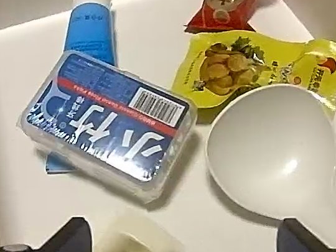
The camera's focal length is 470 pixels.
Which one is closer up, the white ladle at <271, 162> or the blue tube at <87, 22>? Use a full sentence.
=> Between the white ladle at <271, 162> and the blue tube at <87, 22>, the lens is nearest to the white ladle.
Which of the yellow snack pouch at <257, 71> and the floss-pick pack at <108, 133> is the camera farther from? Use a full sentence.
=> Checking the yellow snack pouch at <257, 71> against the floss-pick pack at <108, 133>, the farther from the camera turns out to be the yellow snack pouch.
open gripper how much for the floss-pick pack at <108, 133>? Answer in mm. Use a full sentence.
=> Side to side, the width of the floss-pick pack at <108, 133> is about 55 millimetres.
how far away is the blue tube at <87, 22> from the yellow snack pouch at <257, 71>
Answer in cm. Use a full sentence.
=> The estimated distance from the blue tube at <87, 22> to the yellow snack pouch at <257, 71> is 11.3 centimetres.
